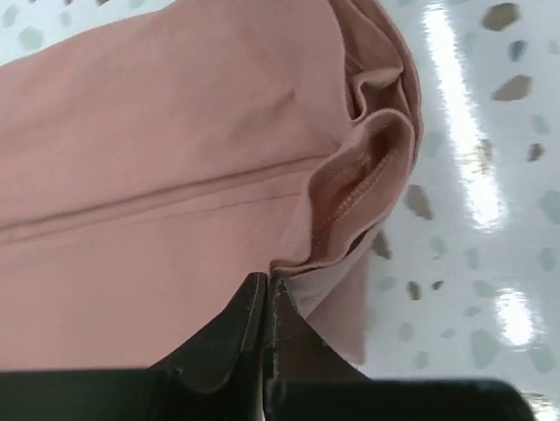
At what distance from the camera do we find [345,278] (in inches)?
9.34

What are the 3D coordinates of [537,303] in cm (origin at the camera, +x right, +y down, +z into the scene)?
(13.1, 4.7, 21.4)

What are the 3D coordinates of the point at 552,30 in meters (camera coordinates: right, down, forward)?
(0.143, -0.094, 0.221)

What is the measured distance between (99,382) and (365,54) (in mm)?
165

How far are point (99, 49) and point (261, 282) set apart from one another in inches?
9.04

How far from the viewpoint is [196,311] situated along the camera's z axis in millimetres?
257

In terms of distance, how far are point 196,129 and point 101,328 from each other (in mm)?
138

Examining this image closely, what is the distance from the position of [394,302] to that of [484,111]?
0.113 meters

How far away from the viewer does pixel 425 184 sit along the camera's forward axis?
232 mm

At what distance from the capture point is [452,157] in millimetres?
229

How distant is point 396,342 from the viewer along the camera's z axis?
9.03 inches

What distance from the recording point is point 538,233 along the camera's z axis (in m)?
0.216

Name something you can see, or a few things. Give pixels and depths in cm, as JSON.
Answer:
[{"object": "hem", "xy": [358, 182], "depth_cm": 18.4}]

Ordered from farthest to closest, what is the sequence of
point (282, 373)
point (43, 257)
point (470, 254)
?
point (43, 257) > point (470, 254) > point (282, 373)

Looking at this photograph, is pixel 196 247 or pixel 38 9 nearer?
pixel 196 247

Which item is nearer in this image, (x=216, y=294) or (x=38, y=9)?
(x=216, y=294)

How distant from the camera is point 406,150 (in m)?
0.171

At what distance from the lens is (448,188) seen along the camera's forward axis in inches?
9.00
